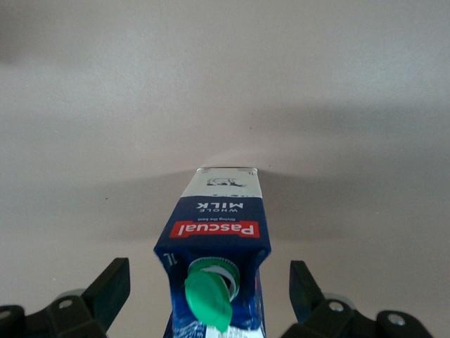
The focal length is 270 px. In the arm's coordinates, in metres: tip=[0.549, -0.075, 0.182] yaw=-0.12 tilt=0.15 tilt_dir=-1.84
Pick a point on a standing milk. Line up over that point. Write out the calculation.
Standing milk: at (214, 270)
Where the gripper would land: (210, 275)
Gap right in the image ≈ 0.004 m
Gap up in the image ≈ 0.010 m
Image right, in the arm's axes = (cos(yaw), sin(yaw)) = (cos(-0.12), sin(-0.12)) = (0.993, -0.120)
Image up, in the arm's axes = (-sin(yaw), cos(yaw)) = (0.120, 0.993)
Move = gap right × image right + gap up × image up = 0.004 × (0.993, -0.120) + 0.010 × (0.120, 0.993) = (0.005, 0.009) m
Goal = tip + move = (0.549, -0.075) + (0.005, 0.009) = (0.554, -0.066) m
Length of the move = √(0.005² + 0.009²) = 0.010 m
Lined up before moving (within 0.02 m)? 0.010 < 0.02, so yes
